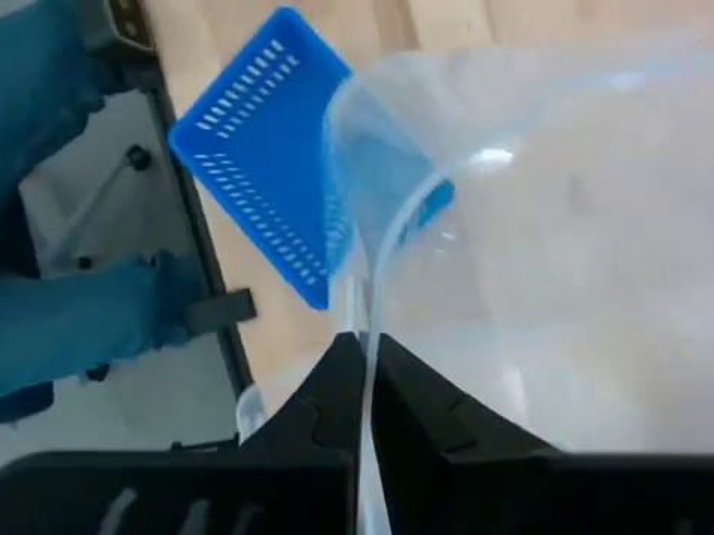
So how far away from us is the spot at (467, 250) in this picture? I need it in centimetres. 34.5 centimetres
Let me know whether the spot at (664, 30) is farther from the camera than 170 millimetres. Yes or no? yes
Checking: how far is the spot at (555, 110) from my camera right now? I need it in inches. 12.7 inches
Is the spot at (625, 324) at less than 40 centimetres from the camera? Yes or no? yes
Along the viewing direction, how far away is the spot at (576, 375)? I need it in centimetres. 34.7 centimetres
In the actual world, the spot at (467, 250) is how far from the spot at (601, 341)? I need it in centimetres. 10.8 centimetres
